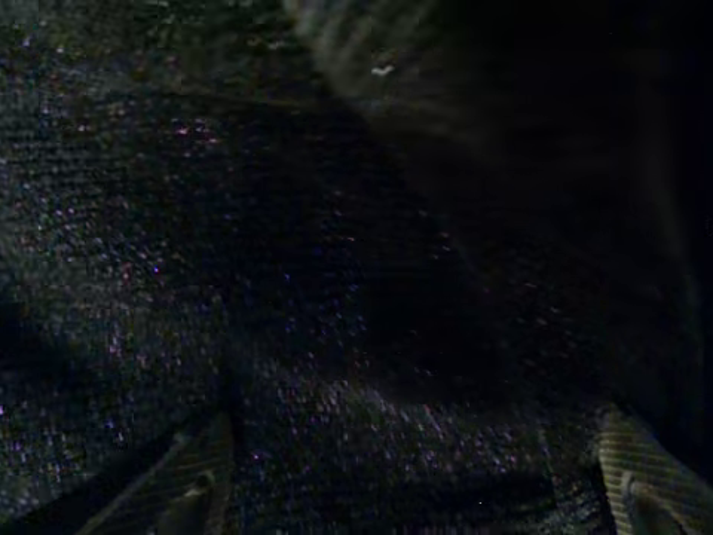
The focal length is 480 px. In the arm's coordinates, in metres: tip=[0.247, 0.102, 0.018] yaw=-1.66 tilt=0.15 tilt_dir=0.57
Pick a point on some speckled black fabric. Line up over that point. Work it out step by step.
Speckled black fabric: at (315, 220)
Where the gripper would land: (416, 423)
Offset right in the image ≈ -0.021 m
Offset up in the image ≈ 0.041 m
Image right, in the arm's axes = (cos(yaw), sin(yaw)) = (cos(-1.66), sin(-1.66)) = (-0.089, -0.996)
Image up, in the arm's axes = (-sin(yaw), cos(yaw)) = (0.996, -0.089)
Move = offset right * image right + offset up * image up = -0.021 * (-0.089, -0.996) + 0.041 * (0.996, -0.089) = (0.043, 0.017) m
Goal = tip + move = (0.247, 0.102) + (0.043, 0.017) = (0.290, 0.119) m
Distance to move = sqrt(0.043^2 + 0.017^2) = 0.046 m
Lined up to begin with (within 0.02 m)? 0.046 >= 0.02, so no
